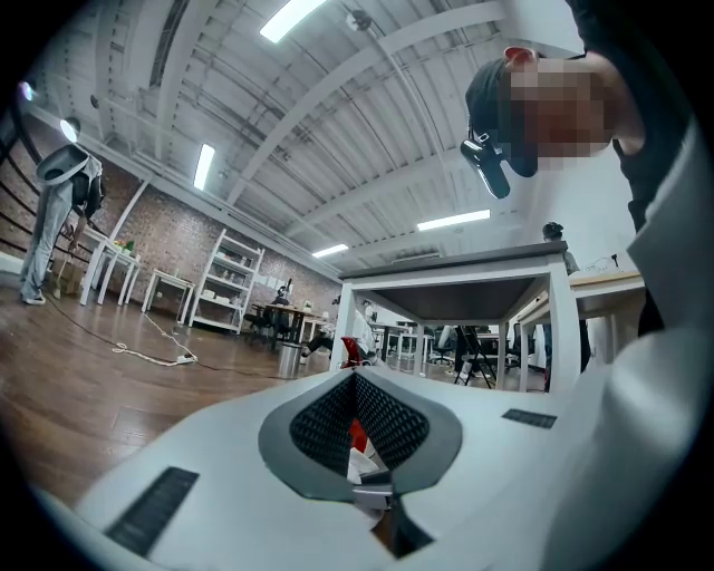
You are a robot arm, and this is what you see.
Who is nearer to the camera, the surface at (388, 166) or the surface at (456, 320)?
the surface at (456, 320)
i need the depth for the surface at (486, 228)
about 280 cm
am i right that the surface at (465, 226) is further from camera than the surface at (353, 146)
yes
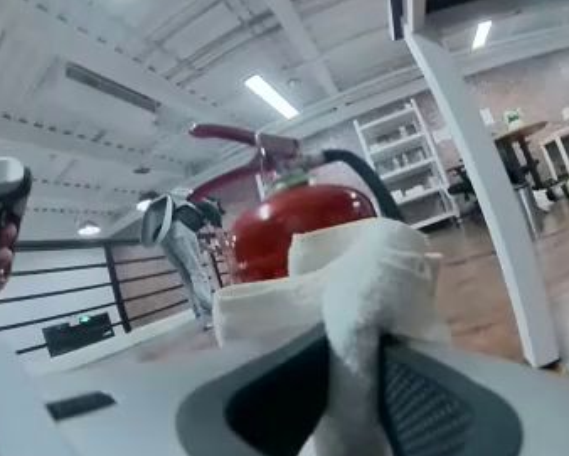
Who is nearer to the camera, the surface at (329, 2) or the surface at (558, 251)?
the surface at (558, 251)
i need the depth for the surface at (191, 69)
about 302 cm
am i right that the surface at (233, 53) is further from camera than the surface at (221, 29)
yes
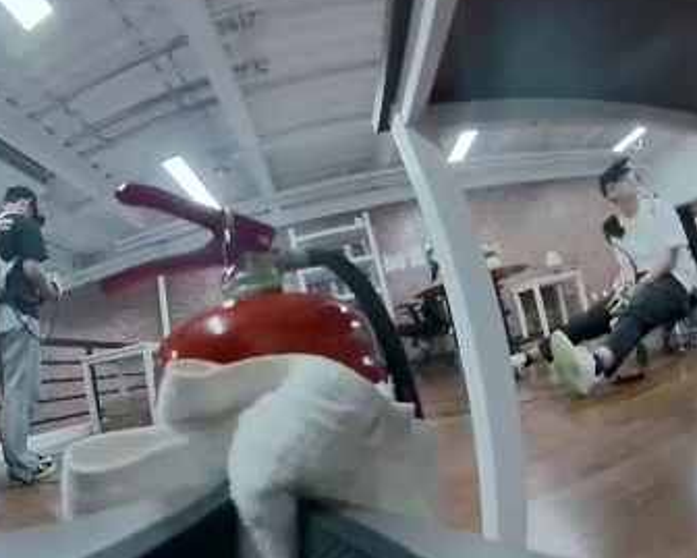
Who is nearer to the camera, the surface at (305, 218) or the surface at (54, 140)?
the surface at (54, 140)
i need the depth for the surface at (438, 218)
about 45 cm
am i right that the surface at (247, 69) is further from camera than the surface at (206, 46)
yes
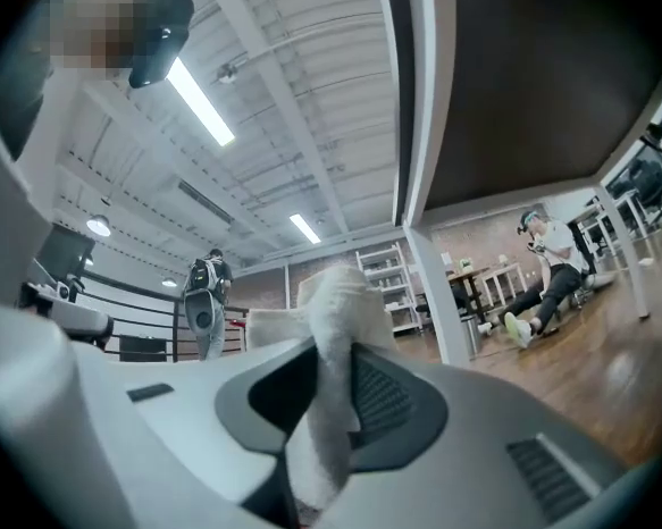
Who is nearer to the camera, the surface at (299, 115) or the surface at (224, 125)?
the surface at (224, 125)
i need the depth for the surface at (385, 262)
about 417 cm
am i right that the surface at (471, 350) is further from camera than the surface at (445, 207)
yes
